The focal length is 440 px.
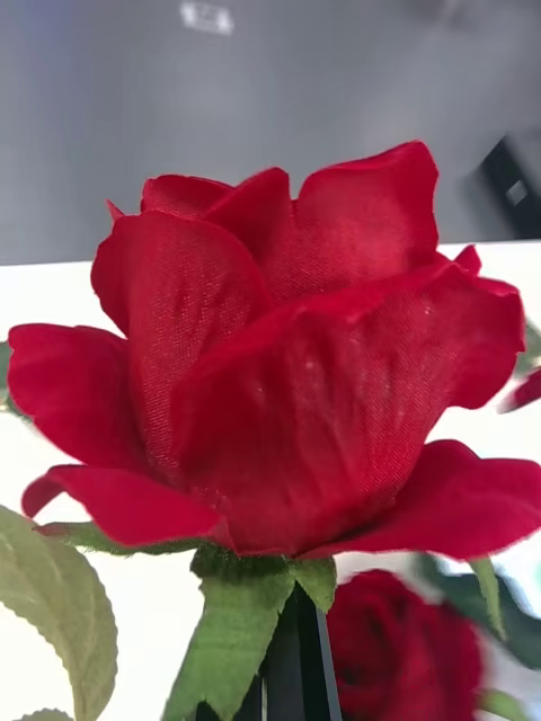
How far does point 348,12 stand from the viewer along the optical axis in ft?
8.142

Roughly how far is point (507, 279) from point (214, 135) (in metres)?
1.458

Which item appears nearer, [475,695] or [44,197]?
[475,695]

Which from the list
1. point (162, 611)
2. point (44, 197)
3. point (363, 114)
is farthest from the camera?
point (363, 114)

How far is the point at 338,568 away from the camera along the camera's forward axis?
250mm

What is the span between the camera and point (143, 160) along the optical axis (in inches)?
56.63

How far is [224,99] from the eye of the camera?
5.696 ft

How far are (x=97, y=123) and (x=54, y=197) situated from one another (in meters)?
0.380

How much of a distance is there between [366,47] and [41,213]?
2.069 meters

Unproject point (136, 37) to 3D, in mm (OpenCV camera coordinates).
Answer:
(-520, -1285, 1734)

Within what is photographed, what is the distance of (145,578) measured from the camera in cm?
21.9

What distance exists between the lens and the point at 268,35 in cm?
207.4

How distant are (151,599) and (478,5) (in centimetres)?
439.4

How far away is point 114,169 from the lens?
1.377 m

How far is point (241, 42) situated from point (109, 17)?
0.565 meters

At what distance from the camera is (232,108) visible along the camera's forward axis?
1727 mm

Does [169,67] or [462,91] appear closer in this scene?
[169,67]

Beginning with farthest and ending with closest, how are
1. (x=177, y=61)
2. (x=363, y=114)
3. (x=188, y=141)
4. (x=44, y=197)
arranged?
(x=363, y=114), (x=177, y=61), (x=188, y=141), (x=44, y=197)

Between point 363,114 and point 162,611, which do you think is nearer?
point 162,611

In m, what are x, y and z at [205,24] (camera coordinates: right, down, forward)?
(-0.276, -1.495, 1.937)

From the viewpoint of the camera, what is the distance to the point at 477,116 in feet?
7.736

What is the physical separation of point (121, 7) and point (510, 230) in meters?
1.879

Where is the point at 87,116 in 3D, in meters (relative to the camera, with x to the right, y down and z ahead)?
(-0.598, -0.811, 1.449)
